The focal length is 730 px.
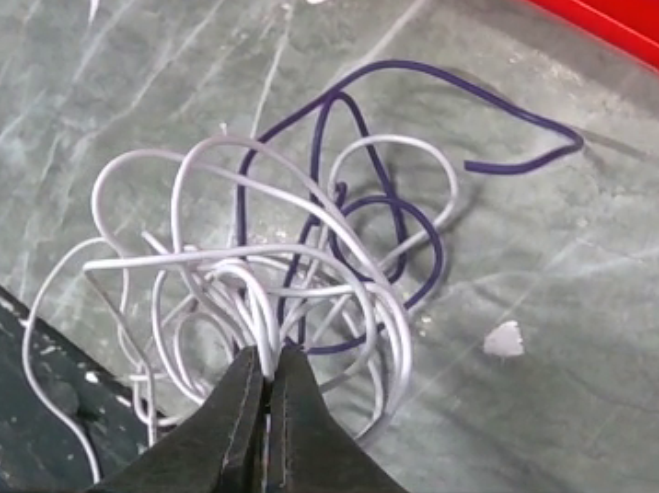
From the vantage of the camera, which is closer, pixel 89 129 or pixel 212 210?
pixel 212 210

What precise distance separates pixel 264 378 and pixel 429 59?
101 millimetres

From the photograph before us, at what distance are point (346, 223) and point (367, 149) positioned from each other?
0.021 m

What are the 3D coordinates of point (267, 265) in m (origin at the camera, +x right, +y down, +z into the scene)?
(-0.017, 0.005, 0.199)

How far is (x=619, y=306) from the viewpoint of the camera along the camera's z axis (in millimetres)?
161

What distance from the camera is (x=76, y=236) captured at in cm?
24.6

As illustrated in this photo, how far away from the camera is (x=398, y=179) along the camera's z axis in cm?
18.8

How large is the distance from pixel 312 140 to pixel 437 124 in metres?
0.036

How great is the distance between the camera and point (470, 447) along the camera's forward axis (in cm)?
17.6

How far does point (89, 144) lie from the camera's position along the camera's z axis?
24.4 cm

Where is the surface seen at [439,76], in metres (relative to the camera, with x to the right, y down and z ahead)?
(0.027, -0.042, 0.184)

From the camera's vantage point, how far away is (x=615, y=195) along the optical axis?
0.162 metres

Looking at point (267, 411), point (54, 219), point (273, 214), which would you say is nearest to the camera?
point (267, 411)

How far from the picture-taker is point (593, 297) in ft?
0.538

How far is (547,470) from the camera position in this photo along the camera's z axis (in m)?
0.167

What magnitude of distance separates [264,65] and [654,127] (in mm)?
106

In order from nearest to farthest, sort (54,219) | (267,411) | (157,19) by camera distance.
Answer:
(267,411), (157,19), (54,219)

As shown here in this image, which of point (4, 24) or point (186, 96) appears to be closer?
point (186, 96)

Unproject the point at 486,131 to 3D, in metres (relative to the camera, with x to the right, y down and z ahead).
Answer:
(0.038, -0.028, 0.177)

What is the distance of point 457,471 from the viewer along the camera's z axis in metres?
0.177

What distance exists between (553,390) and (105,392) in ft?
0.472

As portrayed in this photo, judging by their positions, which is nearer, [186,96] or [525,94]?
[525,94]

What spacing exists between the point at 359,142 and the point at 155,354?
94mm
